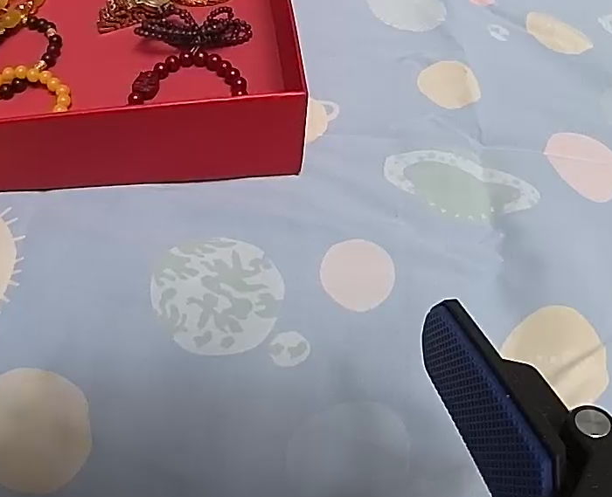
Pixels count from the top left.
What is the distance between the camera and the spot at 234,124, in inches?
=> 8.0 in.
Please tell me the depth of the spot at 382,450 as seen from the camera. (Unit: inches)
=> 7.2 in.
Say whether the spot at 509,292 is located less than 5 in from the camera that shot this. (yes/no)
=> No.
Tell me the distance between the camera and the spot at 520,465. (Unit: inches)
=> 3.0 in.
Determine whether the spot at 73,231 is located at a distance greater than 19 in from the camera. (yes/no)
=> No.
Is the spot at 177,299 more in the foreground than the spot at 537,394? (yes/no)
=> No.
